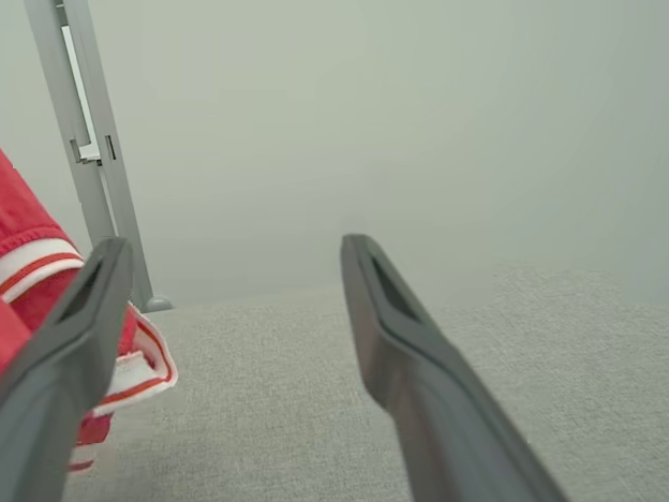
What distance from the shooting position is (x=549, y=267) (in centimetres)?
55.8

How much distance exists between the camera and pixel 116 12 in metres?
0.644

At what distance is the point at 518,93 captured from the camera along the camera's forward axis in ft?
2.665

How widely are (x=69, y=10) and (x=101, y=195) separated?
0.871 feet

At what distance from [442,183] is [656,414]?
0.519 meters

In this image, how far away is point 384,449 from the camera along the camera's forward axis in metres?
0.332

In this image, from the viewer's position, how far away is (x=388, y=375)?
89 mm

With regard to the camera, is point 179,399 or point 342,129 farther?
point 342,129

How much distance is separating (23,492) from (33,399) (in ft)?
0.042

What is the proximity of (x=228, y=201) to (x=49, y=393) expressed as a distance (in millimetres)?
723

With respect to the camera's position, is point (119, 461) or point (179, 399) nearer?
point (119, 461)

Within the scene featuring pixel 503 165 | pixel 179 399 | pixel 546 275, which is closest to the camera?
pixel 179 399

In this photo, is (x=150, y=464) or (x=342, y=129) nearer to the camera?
(x=150, y=464)

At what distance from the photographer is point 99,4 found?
2.084 feet

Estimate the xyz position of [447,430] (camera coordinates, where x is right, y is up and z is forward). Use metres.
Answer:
(0.014, -0.023, 0.074)

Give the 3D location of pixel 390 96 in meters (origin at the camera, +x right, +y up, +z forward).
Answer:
(0.079, 0.221, 0.771)

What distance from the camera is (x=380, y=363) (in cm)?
9.1

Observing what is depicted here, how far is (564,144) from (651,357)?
0.515m

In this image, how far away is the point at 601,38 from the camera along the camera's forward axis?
0.808 meters

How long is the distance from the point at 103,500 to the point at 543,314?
13.97 inches

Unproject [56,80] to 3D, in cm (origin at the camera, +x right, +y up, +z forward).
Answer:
(-38.4, 23.7, 66.3)

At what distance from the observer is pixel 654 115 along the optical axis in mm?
872

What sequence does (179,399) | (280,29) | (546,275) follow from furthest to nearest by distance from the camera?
1. (280,29)
2. (546,275)
3. (179,399)
